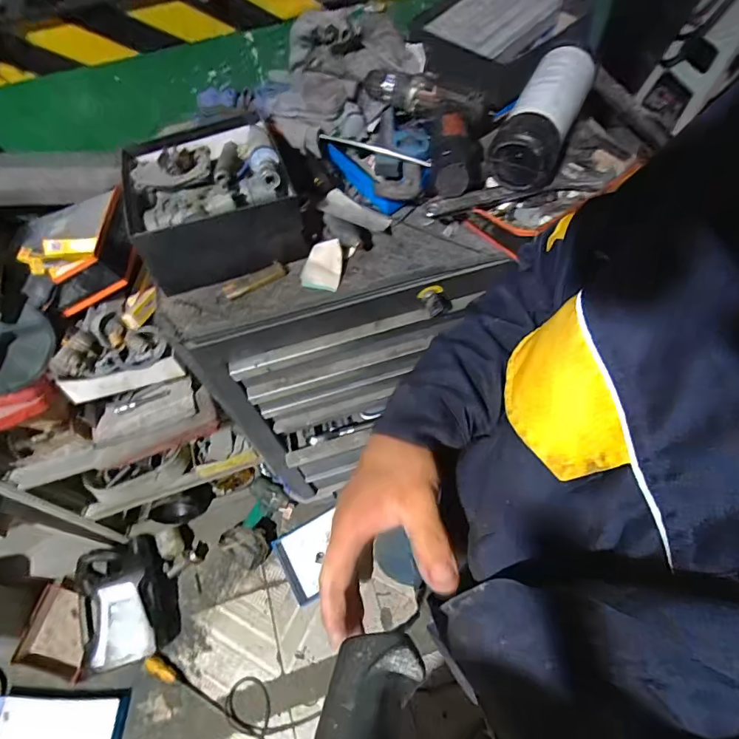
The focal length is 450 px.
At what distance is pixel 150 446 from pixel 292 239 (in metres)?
0.562

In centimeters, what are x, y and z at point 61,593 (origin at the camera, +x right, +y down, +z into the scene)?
(-93.8, 68.4, 138.5)

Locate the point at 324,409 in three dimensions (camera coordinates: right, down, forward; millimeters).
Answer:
(-86, 78, 875)

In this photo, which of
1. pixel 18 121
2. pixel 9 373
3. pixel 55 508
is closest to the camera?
pixel 9 373

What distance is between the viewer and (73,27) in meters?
0.679

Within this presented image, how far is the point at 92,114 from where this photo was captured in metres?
0.781

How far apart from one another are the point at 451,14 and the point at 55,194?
28.57 inches

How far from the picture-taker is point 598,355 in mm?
226

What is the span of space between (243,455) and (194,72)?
33.98 inches

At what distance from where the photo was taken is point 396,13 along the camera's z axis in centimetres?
77.4

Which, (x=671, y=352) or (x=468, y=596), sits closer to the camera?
(x=671, y=352)

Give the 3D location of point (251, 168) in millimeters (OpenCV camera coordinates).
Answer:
(-157, -267, 604)

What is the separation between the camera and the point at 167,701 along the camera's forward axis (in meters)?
1.242

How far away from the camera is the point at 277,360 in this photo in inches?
25.38

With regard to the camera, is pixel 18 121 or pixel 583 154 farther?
pixel 18 121

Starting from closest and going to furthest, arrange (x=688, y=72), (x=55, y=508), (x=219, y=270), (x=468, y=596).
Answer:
1. (x=468, y=596)
2. (x=219, y=270)
3. (x=55, y=508)
4. (x=688, y=72)

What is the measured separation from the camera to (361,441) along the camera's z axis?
0.925 metres

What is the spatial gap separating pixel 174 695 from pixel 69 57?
148.7 centimetres

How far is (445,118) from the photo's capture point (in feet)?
1.966

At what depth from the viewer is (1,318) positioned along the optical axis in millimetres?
688

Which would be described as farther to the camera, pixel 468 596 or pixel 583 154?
pixel 583 154

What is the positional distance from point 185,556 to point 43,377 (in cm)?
88.8
